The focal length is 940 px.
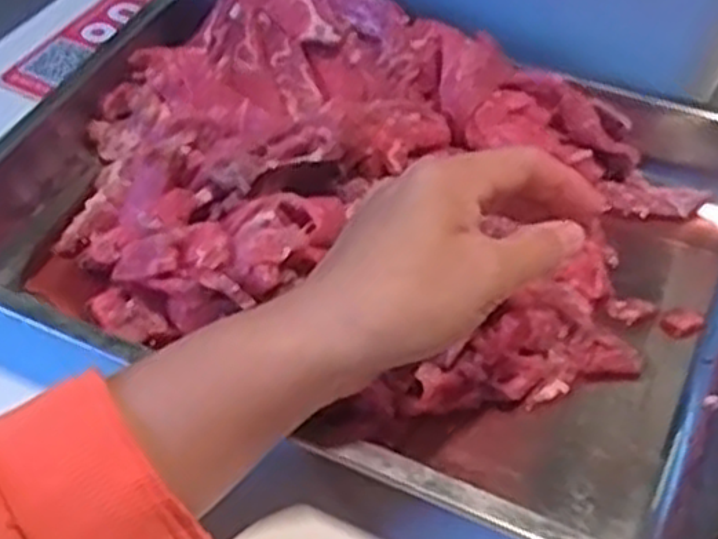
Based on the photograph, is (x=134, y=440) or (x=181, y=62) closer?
(x=134, y=440)

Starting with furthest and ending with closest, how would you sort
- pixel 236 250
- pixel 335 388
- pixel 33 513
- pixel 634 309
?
1. pixel 634 309
2. pixel 236 250
3. pixel 335 388
4. pixel 33 513

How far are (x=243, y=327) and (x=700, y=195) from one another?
1.035 feet

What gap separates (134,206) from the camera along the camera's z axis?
1.598ft

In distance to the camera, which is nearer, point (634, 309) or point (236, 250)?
point (236, 250)

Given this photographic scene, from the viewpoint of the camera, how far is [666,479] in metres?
0.41

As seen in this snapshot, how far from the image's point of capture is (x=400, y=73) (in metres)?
0.54

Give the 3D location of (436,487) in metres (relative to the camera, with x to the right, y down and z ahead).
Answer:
(0.029, 0.084, 0.360)

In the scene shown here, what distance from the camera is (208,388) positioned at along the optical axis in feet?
1.04

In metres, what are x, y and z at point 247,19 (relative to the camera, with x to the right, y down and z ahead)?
(-0.066, -0.141, 0.555)

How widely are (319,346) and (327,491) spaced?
100mm

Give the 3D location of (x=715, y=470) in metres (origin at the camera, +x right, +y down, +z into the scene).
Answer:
(0.145, 0.084, 0.405)

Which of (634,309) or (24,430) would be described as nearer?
(24,430)

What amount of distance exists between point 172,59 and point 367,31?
10.9 centimetres

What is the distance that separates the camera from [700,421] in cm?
43.2

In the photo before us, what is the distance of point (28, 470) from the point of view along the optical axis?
0.31m

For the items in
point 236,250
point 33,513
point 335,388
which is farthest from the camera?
point 236,250

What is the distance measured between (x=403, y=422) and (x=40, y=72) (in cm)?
33.7

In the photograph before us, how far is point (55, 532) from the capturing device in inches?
12.00

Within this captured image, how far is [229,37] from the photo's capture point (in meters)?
0.57

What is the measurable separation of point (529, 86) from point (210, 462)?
11.78 inches

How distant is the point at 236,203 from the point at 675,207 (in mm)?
246

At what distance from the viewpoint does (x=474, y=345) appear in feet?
1.47
